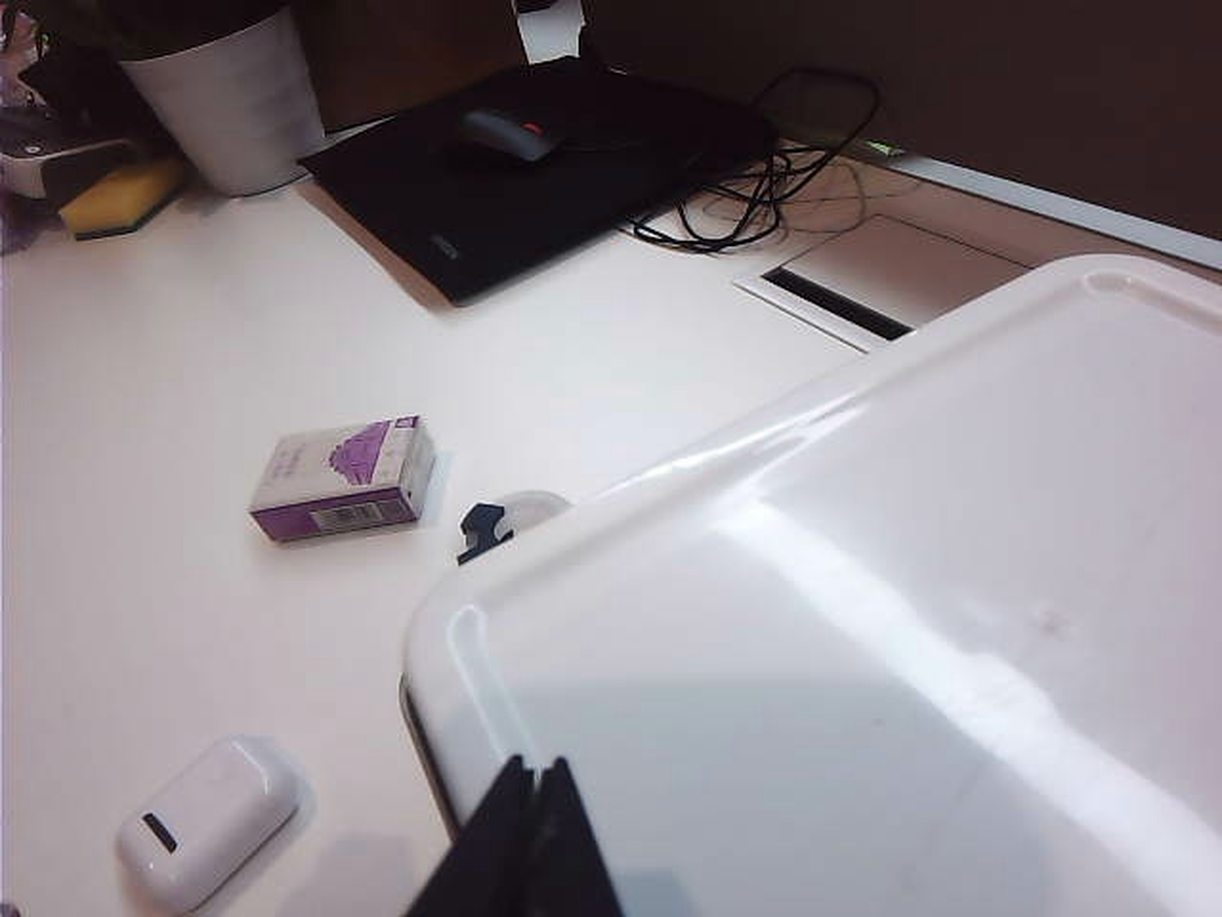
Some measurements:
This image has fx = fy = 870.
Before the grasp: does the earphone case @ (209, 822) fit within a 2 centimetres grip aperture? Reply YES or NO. NO
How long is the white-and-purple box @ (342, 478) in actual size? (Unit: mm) I'd guess 84 millimetres.
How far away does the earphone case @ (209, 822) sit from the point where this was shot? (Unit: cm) About 29.0 centimetres.
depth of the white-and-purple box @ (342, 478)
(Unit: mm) It's roughly 409 millimetres from the lens.
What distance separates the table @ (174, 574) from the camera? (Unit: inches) 16.7 inches from the camera.
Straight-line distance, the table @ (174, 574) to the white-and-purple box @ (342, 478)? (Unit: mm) Best guess: 100 millimetres.
